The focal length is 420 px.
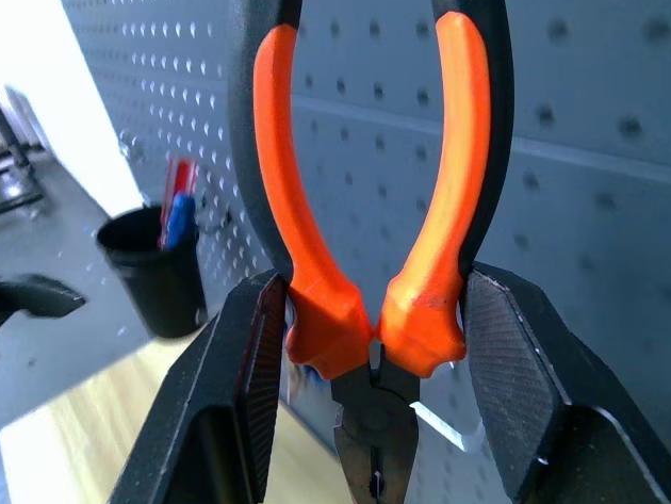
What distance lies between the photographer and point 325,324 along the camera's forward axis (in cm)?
9.3

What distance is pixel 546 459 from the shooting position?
6.3 cm

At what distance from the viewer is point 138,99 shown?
0.431 metres

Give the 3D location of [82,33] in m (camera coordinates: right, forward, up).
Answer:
(-0.288, 0.467, 0.249)

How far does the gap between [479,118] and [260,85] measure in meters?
0.040

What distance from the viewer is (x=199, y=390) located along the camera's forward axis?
0.062 meters

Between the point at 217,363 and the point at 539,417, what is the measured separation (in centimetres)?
4.9

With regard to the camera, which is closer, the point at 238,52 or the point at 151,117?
the point at 238,52

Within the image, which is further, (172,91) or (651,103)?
(172,91)

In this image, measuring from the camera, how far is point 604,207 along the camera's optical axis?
0.143m

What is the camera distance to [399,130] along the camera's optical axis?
193 mm

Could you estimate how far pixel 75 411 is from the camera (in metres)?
0.532

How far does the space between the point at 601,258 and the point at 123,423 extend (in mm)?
548

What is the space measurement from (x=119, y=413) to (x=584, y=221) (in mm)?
560

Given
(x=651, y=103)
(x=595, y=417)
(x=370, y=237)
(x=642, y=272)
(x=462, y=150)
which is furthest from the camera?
(x=370, y=237)

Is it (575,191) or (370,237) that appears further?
(370,237)

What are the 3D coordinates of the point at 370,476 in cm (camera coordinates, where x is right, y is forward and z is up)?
(0.9, 11.1, -5.9)

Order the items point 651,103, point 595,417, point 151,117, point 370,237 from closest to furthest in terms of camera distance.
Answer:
point 595,417 < point 651,103 < point 370,237 < point 151,117

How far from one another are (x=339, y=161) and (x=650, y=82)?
0.146 m

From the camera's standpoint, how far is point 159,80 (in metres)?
0.374

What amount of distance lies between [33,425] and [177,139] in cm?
41.7

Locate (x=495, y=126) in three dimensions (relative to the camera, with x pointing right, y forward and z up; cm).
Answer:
(2.9, 7.7, 2.3)

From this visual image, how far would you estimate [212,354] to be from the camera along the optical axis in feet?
0.221
